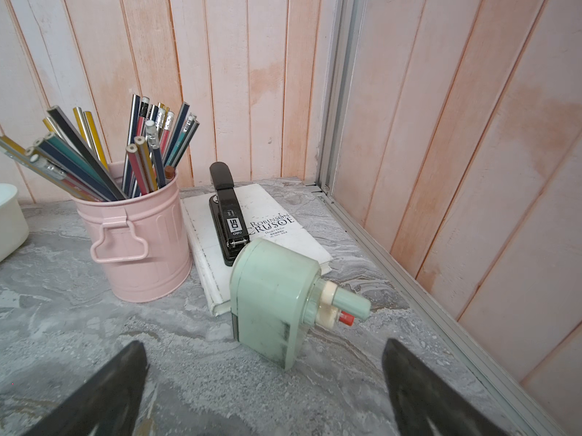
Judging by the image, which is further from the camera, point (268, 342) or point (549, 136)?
point (549, 136)

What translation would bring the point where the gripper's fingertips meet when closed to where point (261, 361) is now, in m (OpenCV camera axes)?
(-0.018, 0.067, 0.118)

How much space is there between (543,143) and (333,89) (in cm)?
31.5

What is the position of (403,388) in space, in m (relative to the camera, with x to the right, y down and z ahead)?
(0.037, 0.053, 0.087)

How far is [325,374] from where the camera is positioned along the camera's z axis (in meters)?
0.212

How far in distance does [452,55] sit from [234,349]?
0.370 m

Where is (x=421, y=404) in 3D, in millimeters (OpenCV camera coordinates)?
(39, 53, 79)

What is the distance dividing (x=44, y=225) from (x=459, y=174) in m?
0.582

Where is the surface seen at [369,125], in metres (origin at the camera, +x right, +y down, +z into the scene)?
(0.127, -0.143, 0.420)

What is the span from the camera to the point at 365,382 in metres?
0.211

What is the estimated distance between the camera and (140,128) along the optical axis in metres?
0.242

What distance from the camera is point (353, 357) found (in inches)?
8.89

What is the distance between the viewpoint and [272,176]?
52.2 cm

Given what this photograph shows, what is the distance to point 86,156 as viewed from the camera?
161mm

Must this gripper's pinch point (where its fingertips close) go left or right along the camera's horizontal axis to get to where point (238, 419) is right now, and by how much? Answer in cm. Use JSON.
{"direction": "left", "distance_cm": 3.1}

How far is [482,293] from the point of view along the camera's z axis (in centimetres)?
29.1

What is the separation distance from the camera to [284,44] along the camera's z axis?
0.419m

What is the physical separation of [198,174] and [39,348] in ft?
1.089

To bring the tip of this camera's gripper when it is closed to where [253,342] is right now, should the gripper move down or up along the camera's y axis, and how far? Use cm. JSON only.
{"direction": "down", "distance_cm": 5.0}

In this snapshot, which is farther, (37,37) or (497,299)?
(37,37)

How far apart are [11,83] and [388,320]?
59.7 cm

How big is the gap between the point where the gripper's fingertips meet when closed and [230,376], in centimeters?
13.7

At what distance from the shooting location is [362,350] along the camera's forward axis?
0.761 ft

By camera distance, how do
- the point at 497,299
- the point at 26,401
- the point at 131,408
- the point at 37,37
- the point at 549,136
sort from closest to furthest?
the point at 131,408 < the point at 26,401 < the point at 549,136 < the point at 497,299 < the point at 37,37

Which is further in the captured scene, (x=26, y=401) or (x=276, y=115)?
(x=276, y=115)

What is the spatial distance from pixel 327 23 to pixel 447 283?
42.3 cm

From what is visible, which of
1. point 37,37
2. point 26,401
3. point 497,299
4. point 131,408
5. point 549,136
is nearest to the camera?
point 131,408
